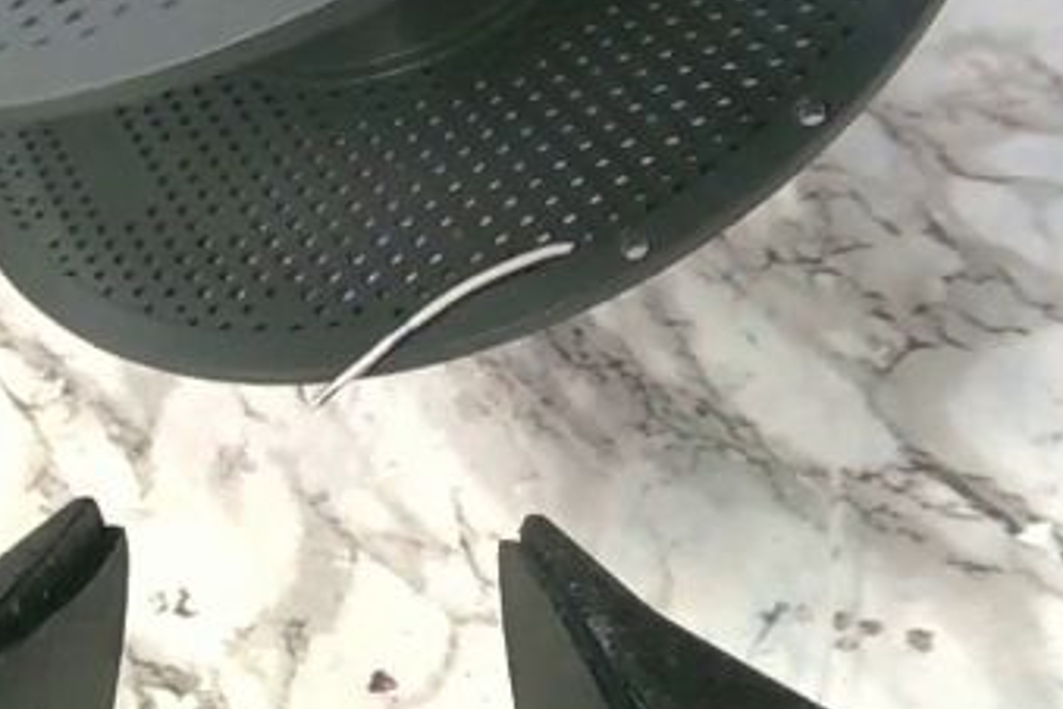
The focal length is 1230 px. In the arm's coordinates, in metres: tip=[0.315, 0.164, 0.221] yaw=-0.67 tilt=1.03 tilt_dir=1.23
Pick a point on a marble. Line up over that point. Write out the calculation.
Marble: at (967, 440)
Where the gripper would land: (718, 505)
Gap right in the picture ≈ 0.062 m
Gap up in the picture ≈ 0.016 m
Picture right, in the arm's axes = (cos(yaw), sin(yaw)) = (cos(-0.67), sin(-0.67)) = (0.784, -0.621)
Picture up, in the arm's axes = (-sin(yaw), cos(yaw)) = (0.621, 0.784)
Move = gap right × picture right + gap up × picture up = 0.062 × (0.784, -0.621) + 0.016 × (0.621, 0.784) = (0.059, -0.026) m
Target = tip + move = (0.315, 0.164) + (0.059, -0.026) = (0.374, 0.138) m
Length of the move = √(0.059² + (-0.026)²) = 0.064 m
Lined up already (within 0.02 m)? 0.064 ≥ 0.02, so no
